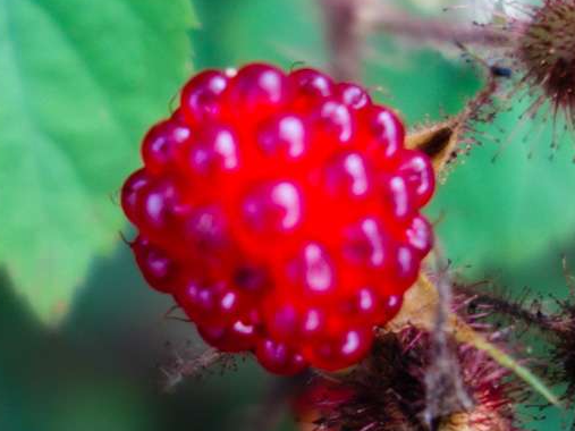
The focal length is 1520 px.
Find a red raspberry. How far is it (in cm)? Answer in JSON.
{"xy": [280, 214], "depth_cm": 6.5}
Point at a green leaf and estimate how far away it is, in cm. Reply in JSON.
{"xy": [26, 36], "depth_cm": 8.3}
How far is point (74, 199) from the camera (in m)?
0.08
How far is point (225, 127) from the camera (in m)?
0.07
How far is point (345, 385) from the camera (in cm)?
7.5
